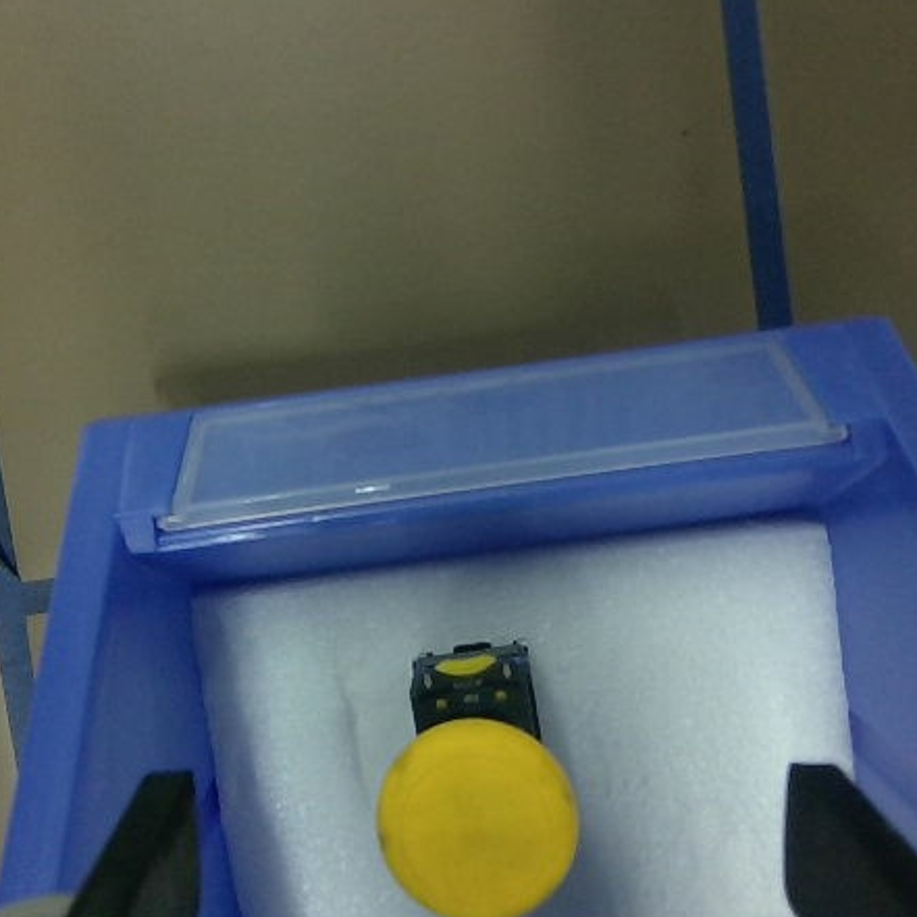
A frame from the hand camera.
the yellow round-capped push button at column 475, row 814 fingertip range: 2.1 cm.
